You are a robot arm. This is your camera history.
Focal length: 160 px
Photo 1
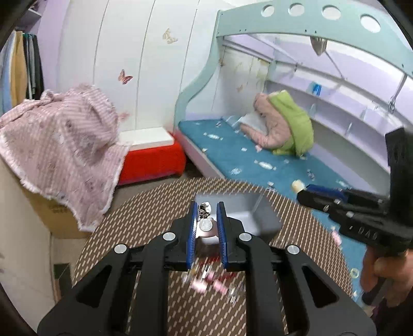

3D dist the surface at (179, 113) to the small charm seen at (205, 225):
57.8 in
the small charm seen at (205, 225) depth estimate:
4.3 in
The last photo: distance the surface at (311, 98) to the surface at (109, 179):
77.4 in
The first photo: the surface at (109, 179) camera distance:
35.7 in
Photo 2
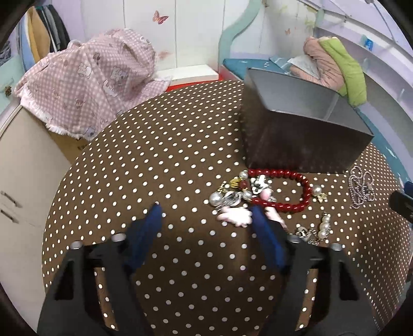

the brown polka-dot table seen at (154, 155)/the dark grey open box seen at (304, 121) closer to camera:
the dark grey open box
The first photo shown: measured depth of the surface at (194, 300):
6.7 in
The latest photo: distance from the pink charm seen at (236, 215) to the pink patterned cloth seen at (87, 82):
26.7 in
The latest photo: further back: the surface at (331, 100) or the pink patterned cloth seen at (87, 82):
the pink patterned cloth seen at (87, 82)
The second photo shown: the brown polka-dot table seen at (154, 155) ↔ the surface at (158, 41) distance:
50.7 in
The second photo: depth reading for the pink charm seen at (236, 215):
4.5 in
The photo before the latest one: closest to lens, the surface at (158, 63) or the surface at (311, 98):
the surface at (158, 63)
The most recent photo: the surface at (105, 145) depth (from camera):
6.6 in
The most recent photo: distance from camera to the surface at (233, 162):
6.1 in
